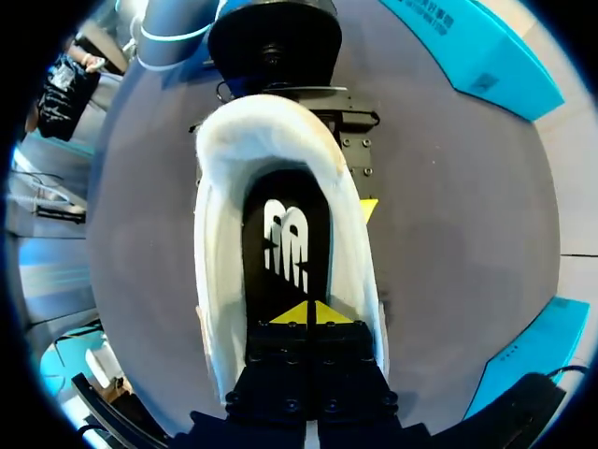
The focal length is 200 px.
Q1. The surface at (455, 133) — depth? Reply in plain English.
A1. From the lens, the surface at (455, 133) is about 0.167 meters away.

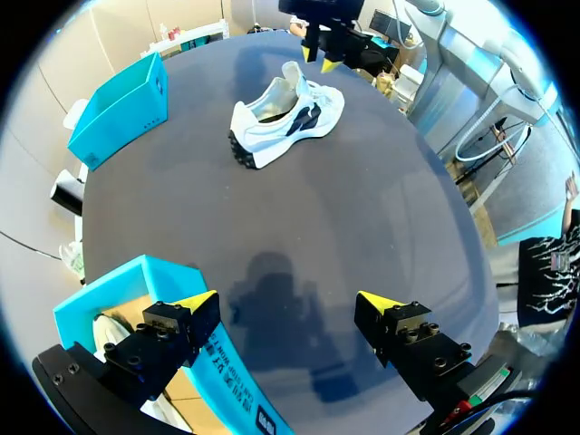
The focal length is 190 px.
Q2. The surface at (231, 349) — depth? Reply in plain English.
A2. From the lens, the surface at (231, 349) is about 0.230 meters away.

